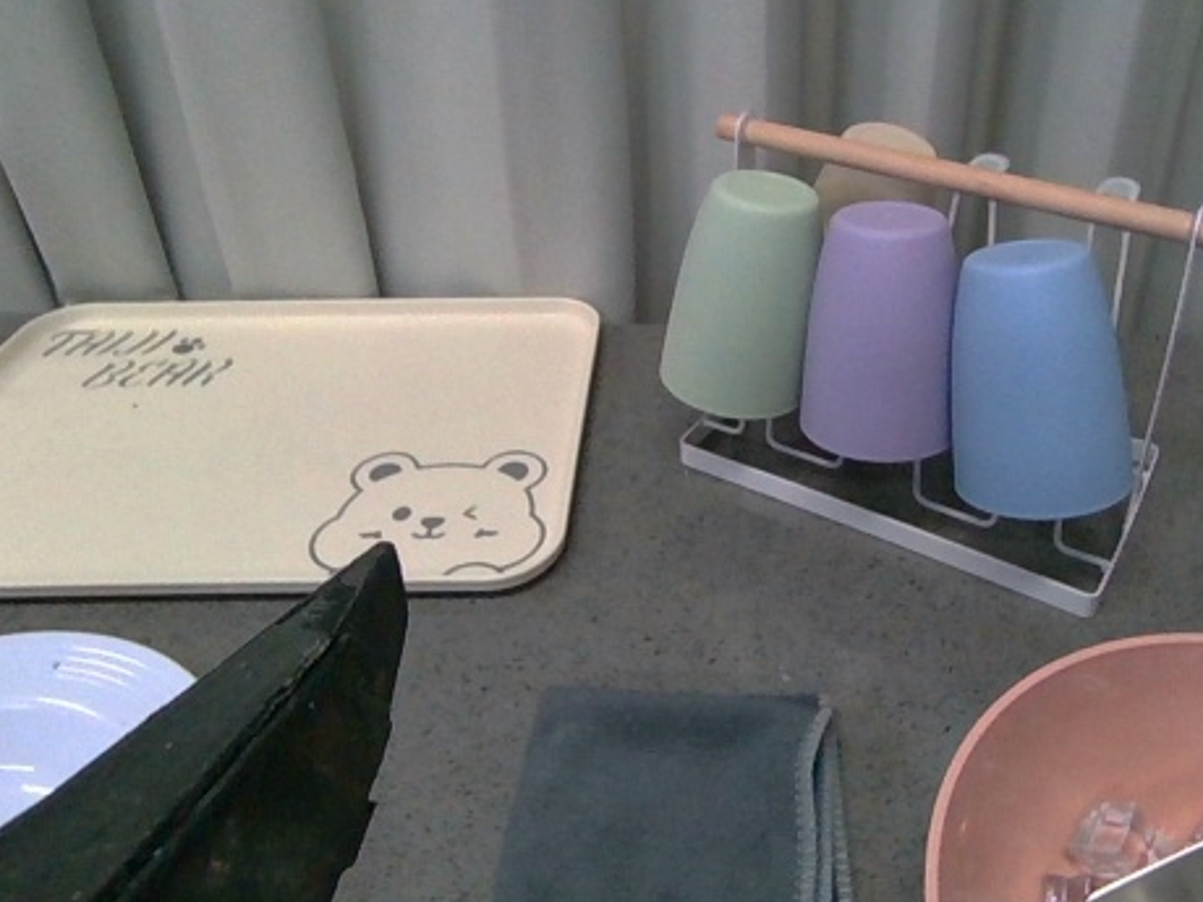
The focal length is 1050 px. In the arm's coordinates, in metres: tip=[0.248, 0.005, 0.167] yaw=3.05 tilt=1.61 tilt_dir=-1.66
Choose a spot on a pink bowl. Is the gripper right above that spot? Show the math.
Pink bowl: at (1065, 769)
Where the gripper would land: below the image
Gap right in the image: about 0.097 m
Gap up in the image: about 0.156 m
Image right, in the arm's axes = (cos(yaw), sin(yaw)) = (cos(3.05), sin(3.05)) = (-0.996, 0.091)
Image up, in the arm's axes = (-sin(yaw), cos(yaw)) = (-0.091, -0.996)
Move = gap right * image right + gap up * image up = 0.097 * (-0.996, 0.091) + 0.156 * (-0.091, -0.996) = (-0.111, -0.147) m
Goal = tip + move = (0.248, 0.005) + (-0.111, -0.147) = (0.137, -0.142) m
Distance to move = sqrt((-0.111)^2 + (-0.147)^2) = 0.184 m
Lined up (within 0.02 m)? 0.184 >= 0.02, so no
